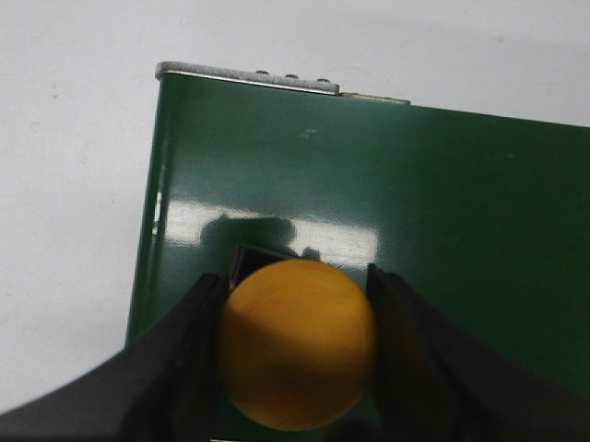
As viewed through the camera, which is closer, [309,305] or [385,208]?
[309,305]

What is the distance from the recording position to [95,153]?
258 mm

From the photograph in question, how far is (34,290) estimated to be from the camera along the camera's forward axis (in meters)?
0.251

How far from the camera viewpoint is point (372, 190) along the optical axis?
19.9 centimetres

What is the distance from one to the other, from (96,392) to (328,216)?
0.139 m

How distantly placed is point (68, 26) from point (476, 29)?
243 mm

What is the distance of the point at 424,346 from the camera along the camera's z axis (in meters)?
0.084

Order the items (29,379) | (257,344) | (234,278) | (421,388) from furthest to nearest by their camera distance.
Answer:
(29,379), (234,278), (257,344), (421,388)

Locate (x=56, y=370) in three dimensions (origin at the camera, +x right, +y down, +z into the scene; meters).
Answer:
(-0.130, 0.093, 0.249)

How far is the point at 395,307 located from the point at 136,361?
57mm

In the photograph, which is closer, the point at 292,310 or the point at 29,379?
the point at 292,310

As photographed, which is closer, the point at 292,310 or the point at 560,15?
the point at 292,310

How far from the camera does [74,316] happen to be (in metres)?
0.251

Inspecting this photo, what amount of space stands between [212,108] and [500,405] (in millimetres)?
162

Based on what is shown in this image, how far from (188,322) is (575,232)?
0.607 ft

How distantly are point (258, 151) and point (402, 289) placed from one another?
0.105 meters

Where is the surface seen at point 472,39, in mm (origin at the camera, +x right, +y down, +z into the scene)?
(108, -99, 280)

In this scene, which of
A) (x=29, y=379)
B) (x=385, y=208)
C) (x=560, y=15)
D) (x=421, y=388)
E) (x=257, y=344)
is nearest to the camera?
(x=421, y=388)

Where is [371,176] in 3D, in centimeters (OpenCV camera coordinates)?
(3.3, -1.1, 19.9)

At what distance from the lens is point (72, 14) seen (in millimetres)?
264

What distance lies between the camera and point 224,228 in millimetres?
193

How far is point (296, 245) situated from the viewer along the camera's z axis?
19.5 cm

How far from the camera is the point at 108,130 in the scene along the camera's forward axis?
260mm
